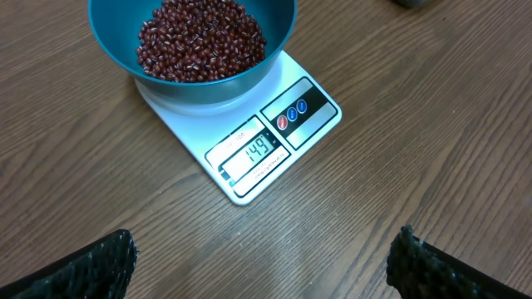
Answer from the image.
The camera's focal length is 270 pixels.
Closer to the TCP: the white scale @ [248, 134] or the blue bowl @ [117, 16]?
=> The white scale
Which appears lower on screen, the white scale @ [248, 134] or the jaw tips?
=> The jaw tips
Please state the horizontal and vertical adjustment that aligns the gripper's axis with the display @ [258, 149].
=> Left by 0.9 cm / down by 4.5 cm
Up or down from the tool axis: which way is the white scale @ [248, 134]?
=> Down
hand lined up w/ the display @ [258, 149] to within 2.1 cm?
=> No
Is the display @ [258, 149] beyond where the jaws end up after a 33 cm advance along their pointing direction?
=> No
